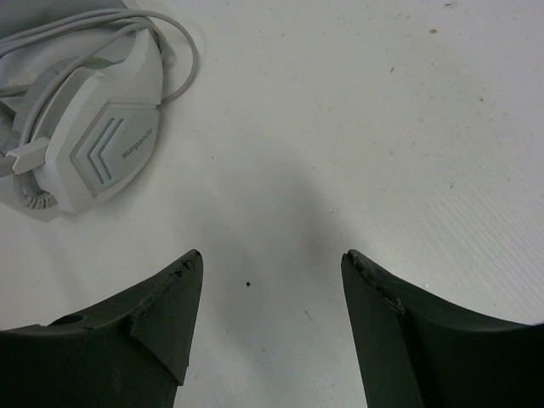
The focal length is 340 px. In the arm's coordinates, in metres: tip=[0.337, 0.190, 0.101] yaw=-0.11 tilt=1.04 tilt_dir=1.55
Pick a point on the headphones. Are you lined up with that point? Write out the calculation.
Headphones: at (78, 127)
Where the gripper would land, going straight down: (295, 263)
Offset right in the picture ~ -0.123 m
Offset up in the picture ~ 0.081 m
Picture right, in the arm's axes = (cos(yaw), sin(yaw)) = (cos(-0.11), sin(-0.11)) = (0.994, -0.110)
Picture up, in the arm's axes = (-sin(yaw), cos(yaw)) = (0.110, 0.994)
Move = offset right * picture right + offset up * picture up = -0.123 * (0.994, -0.110) + 0.081 * (0.110, 0.994) = (-0.113, 0.094) m
Target = tip + move = (0.337, 0.190) + (-0.113, 0.094) = (0.224, 0.284) m
Length of the move = sqrt((-0.113)**2 + 0.094**2) = 0.147 m
Lined up (within 0.02 m)? 0.147 >= 0.02, so no
